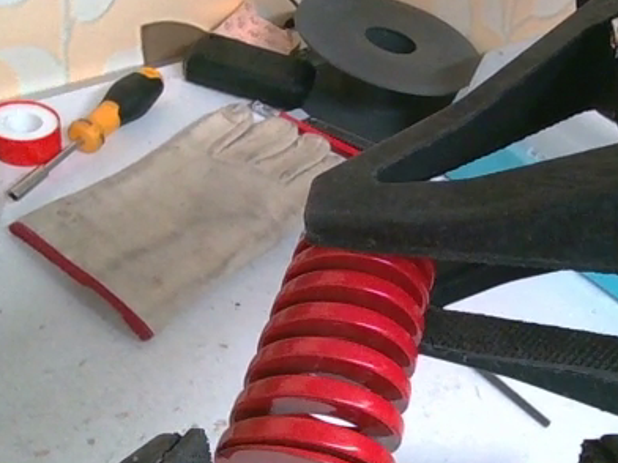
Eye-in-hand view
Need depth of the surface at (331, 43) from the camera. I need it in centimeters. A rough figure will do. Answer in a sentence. Seen from the camera, the surface at (331, 43) lies at a depth of 59 cm.
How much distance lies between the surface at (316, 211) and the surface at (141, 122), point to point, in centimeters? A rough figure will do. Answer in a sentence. The distance from the surface at (316, 211) to the surface at (141, 122) is 47 cm.
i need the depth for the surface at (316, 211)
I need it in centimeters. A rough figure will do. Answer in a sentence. The surface at (316, 211) appears at a camera distance of 11 cm.
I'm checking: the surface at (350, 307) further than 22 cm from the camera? no
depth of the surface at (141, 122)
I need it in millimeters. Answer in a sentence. The surface at (141, 122) has a depth from the camera of 544 mm.
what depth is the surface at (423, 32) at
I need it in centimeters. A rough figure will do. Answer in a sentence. The distance between the lens and the surface at (423, 32) is 65 cm.
